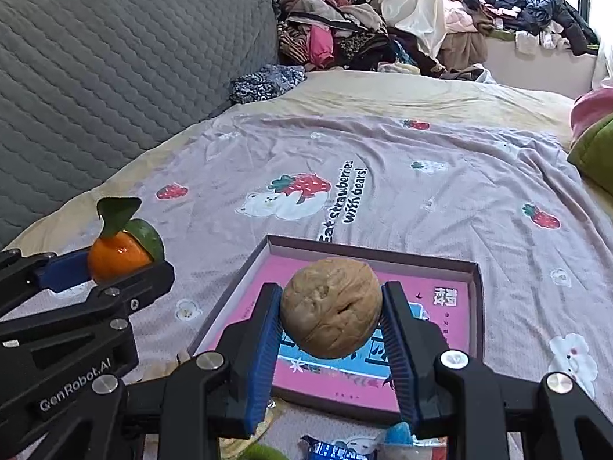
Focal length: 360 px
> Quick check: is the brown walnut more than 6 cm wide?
No.
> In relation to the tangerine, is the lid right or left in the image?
Right.
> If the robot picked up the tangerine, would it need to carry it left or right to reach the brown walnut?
Right.
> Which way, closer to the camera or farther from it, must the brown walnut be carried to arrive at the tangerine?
Farther.
